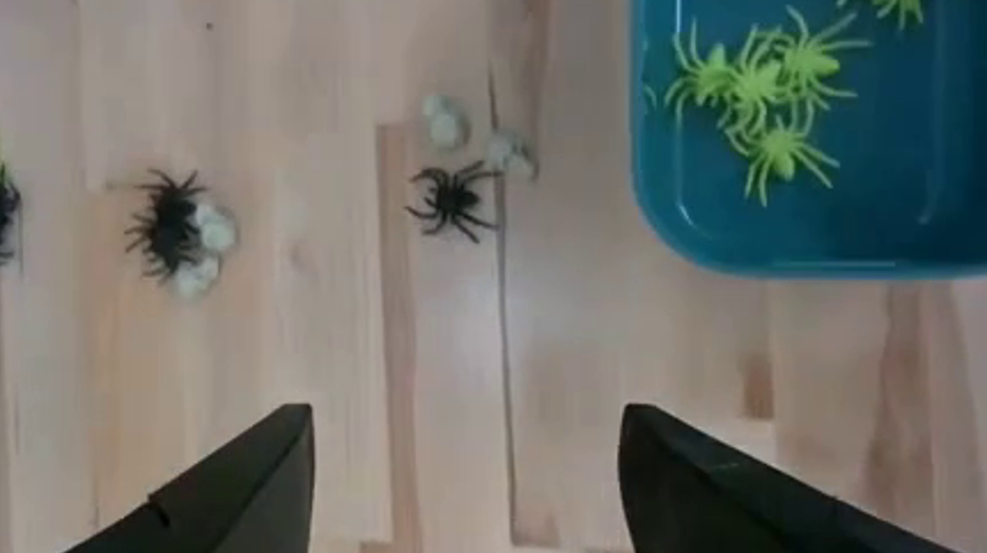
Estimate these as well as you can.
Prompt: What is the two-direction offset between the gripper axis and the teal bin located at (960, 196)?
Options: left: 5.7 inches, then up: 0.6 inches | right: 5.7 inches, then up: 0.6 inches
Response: right: 5.7 inches, then up: 0.6 inches

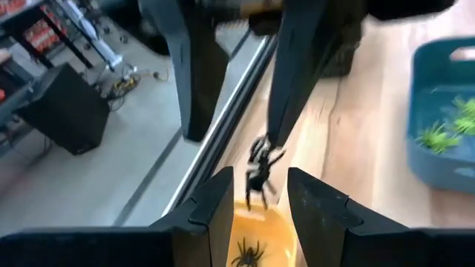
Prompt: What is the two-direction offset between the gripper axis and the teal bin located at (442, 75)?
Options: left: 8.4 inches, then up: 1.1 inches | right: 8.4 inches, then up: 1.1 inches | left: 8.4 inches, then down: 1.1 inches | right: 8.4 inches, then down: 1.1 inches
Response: right: 8.4 inches, then up: 1.1 inches

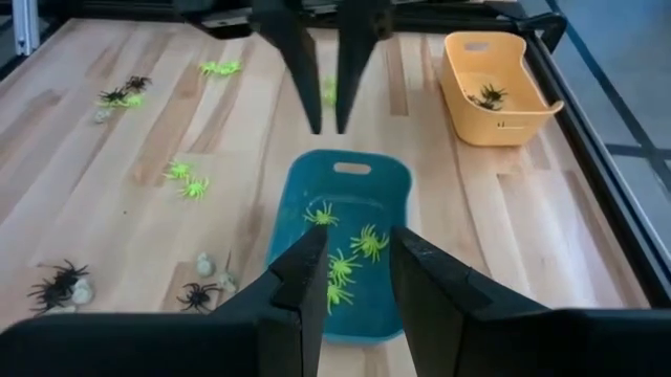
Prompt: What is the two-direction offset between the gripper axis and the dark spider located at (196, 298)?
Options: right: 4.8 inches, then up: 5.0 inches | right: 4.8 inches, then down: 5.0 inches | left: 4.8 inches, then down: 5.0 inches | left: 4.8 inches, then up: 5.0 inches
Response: left: 4.8 inches, then down: 5.0 inches

